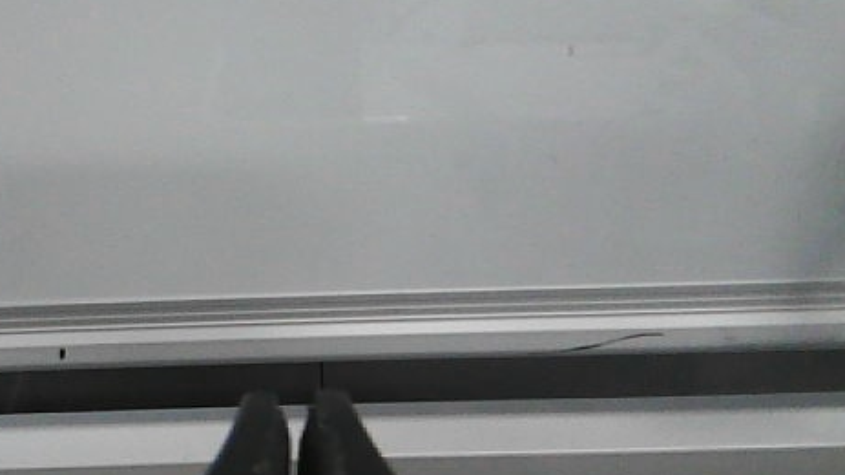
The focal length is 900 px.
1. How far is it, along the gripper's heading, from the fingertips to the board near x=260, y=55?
Looks like 9.5 centimeters.
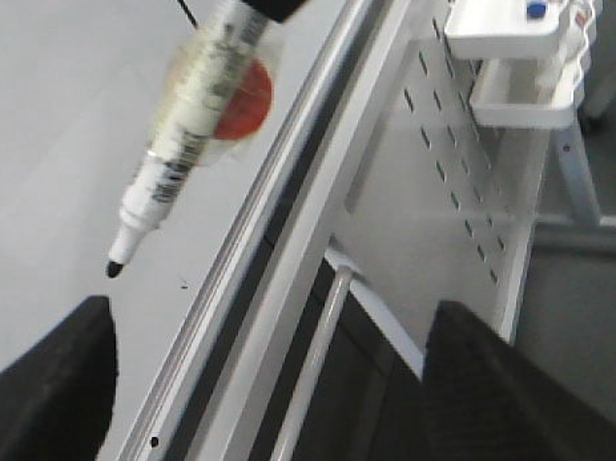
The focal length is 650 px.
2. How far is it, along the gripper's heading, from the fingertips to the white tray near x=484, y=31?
Looks like 40.3 centimeters.
